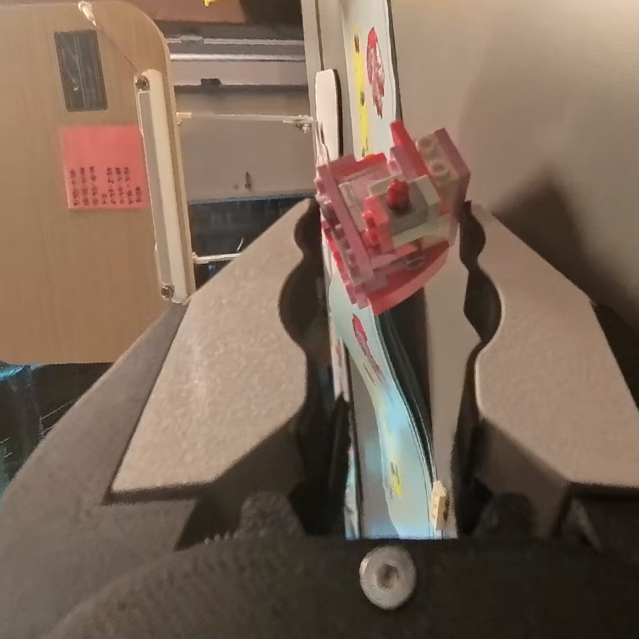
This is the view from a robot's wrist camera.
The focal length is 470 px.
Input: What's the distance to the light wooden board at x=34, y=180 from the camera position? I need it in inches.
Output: Close to 19.2 in.
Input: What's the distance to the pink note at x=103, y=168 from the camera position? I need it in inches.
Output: Close to 18.6 in.
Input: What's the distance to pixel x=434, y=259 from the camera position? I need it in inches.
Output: Close to 5.1 in.
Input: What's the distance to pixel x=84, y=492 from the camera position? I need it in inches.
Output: Close to 2.8 in.
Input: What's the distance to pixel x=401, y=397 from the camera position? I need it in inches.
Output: Close to 9.4 in.
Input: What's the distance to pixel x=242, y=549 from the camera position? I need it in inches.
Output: Close to 2.3 in.
